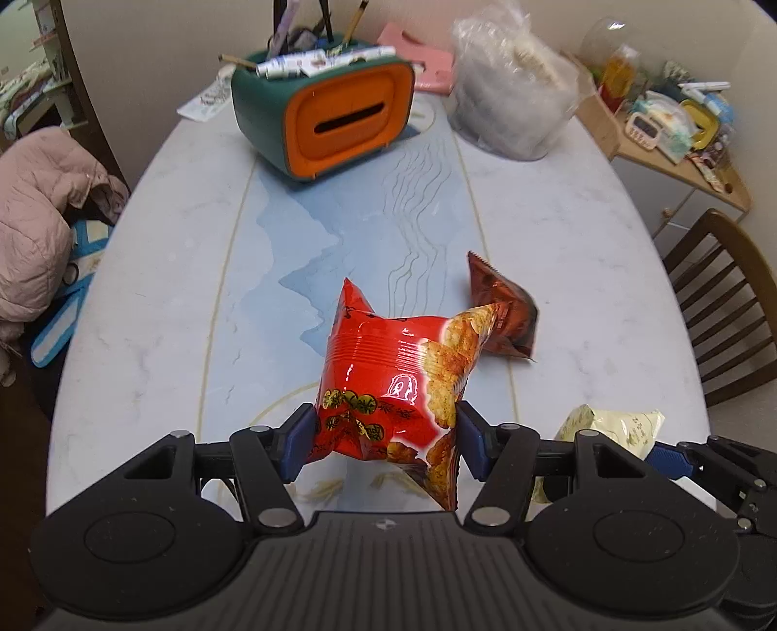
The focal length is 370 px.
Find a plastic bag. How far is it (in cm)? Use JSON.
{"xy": [516, 92], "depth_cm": 40.1}
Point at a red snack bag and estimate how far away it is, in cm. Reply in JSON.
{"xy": [395, 377], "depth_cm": 13.3}
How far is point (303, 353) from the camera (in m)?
0.330
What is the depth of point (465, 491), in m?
0.278
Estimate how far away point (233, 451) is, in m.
0.086
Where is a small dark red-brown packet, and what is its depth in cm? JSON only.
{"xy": [511, 338], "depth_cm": 30.2}
